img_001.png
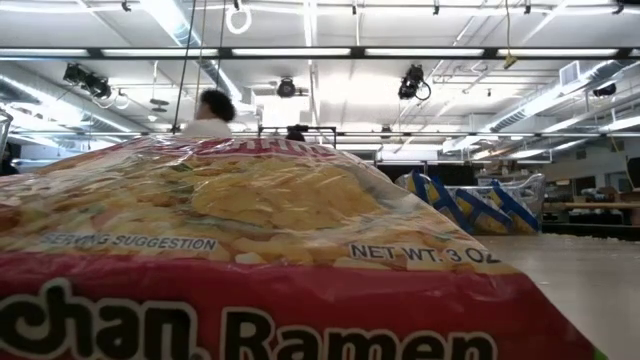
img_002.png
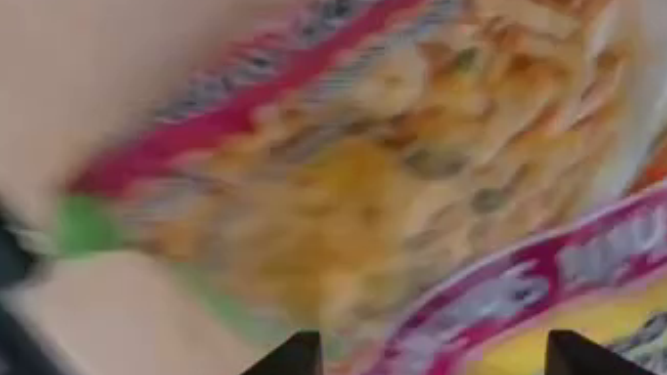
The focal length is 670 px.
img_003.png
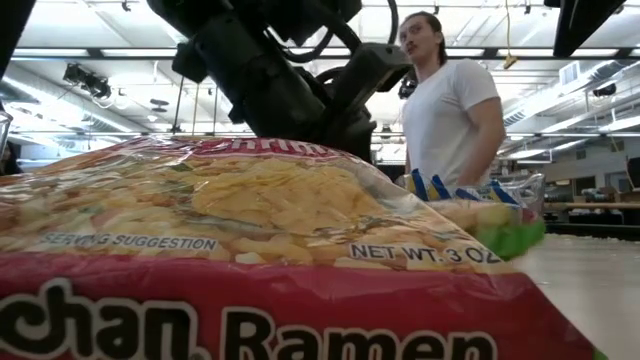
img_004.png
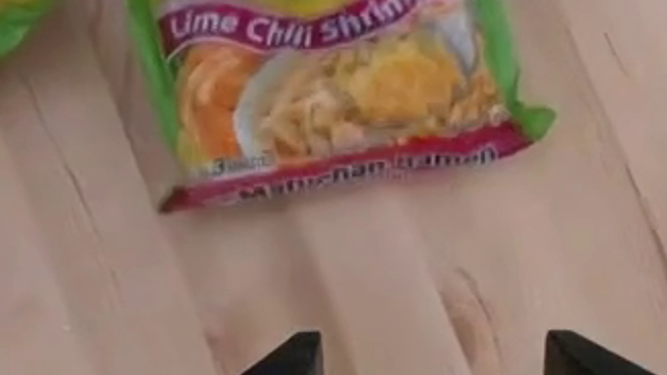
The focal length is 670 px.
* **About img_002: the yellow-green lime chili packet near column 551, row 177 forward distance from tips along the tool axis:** 1.2 centimetres.
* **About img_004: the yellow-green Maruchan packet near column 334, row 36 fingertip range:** 16.0 centimetres.
